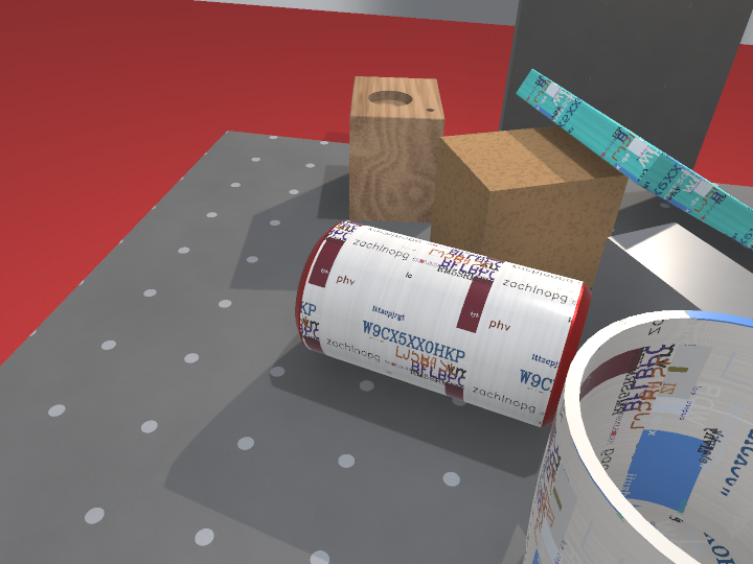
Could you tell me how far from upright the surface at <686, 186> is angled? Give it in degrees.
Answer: 0 deg
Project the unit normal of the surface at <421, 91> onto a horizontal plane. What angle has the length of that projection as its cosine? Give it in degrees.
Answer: 90 deg
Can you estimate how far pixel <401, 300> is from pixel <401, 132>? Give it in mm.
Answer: 158 mm
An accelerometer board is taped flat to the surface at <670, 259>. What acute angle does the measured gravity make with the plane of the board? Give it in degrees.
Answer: 90 deg
